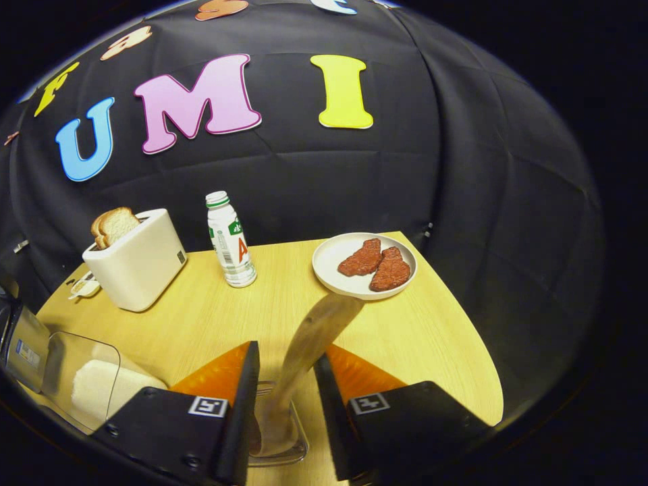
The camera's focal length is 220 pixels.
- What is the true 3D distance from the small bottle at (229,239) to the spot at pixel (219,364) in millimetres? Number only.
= 281
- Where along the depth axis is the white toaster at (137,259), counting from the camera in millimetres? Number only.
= 291
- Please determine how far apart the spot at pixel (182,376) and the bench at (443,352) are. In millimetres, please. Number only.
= 375
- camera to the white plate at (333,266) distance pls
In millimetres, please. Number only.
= 432
